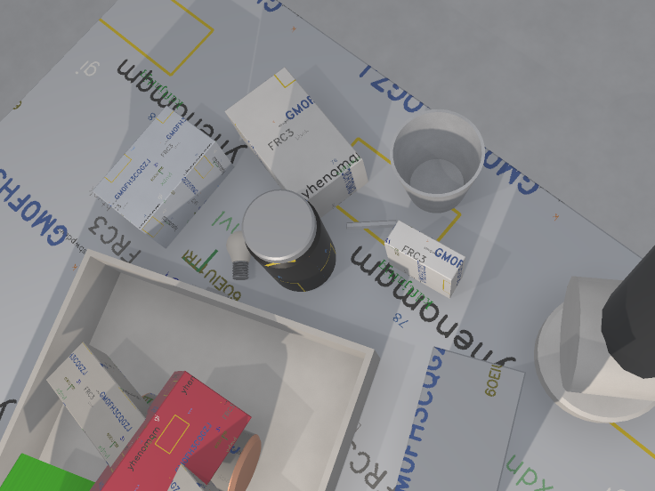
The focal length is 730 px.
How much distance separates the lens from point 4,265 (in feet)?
2.654

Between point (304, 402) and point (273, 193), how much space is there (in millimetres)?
216

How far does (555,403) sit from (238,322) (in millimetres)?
321

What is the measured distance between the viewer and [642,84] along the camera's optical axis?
4.713ft

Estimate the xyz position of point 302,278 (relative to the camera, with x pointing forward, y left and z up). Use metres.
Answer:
(0.694, 0.024, -0.032)

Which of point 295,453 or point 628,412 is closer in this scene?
point 628,412

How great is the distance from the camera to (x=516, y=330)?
2.333 ft

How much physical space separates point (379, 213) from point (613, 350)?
1.018 feet

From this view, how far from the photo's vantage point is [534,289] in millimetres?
719

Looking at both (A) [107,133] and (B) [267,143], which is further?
(A) [107,133]

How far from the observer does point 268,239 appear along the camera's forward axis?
0.635 metres

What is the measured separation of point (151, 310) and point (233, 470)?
0.673ft

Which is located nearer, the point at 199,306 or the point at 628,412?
the point at 628,412

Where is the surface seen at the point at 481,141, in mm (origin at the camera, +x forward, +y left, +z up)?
(673, -143, 96)

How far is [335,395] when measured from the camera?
0.717 meters

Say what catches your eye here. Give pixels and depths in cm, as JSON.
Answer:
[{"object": "jar", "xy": [288, 240], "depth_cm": 63.2}, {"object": "bulb", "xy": [238, 255], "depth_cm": 74.6}, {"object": "box", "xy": [424, 259], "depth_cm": 65.6}]

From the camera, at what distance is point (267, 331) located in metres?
0.744

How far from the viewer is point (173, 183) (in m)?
0.725
